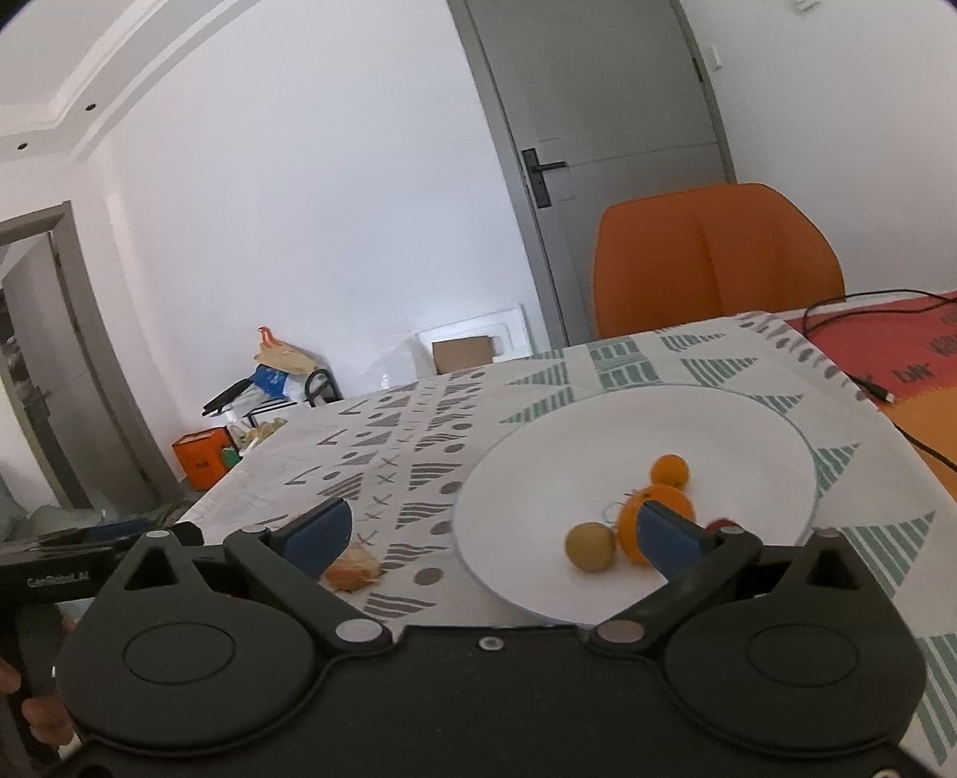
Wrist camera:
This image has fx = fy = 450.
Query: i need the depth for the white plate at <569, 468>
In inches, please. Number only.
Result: 11.7
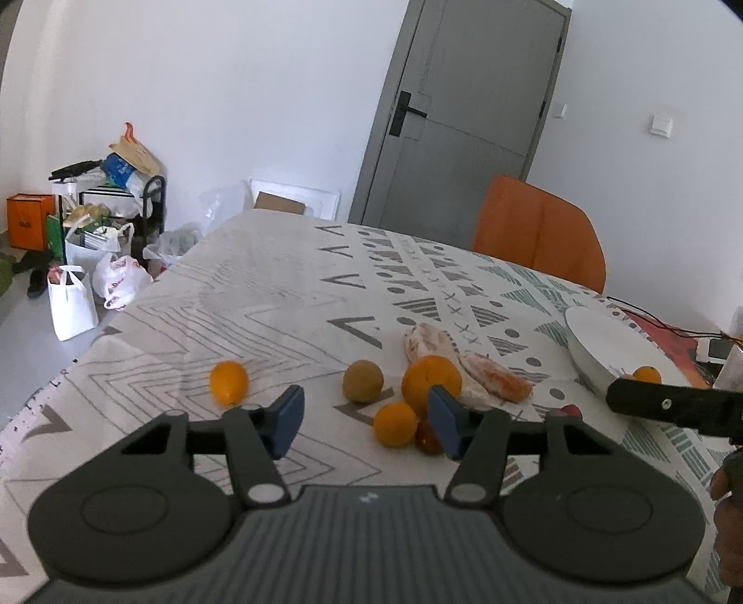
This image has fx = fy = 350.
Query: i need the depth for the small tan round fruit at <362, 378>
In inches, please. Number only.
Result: 8.1
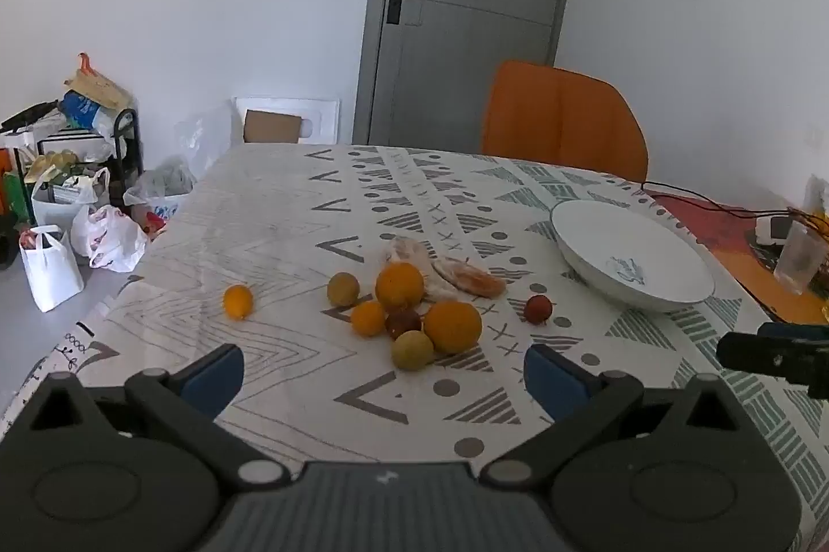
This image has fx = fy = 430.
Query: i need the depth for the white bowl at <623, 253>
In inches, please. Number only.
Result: 17.9
